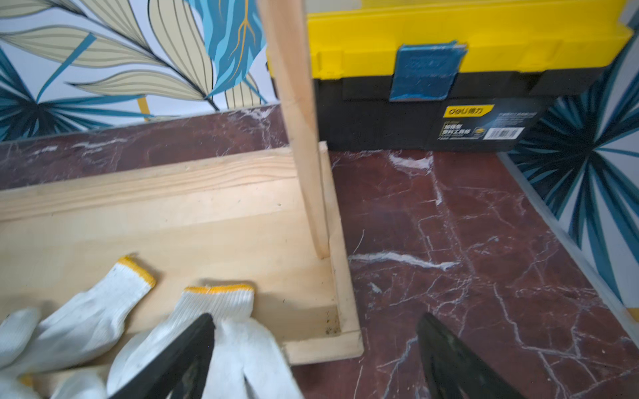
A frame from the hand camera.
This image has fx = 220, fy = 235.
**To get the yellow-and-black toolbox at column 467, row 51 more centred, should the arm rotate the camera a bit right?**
yes

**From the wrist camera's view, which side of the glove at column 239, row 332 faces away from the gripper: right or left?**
left

